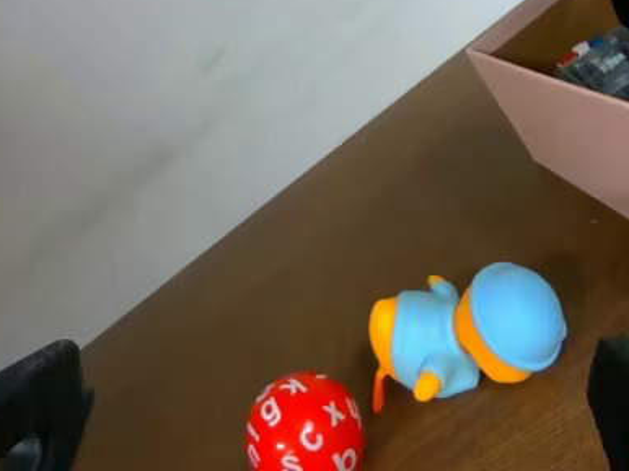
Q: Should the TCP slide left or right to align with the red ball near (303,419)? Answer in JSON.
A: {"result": "left"}
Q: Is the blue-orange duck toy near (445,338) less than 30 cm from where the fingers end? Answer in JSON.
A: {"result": true}
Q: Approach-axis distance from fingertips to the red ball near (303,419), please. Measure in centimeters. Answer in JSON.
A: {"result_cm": 11.4}
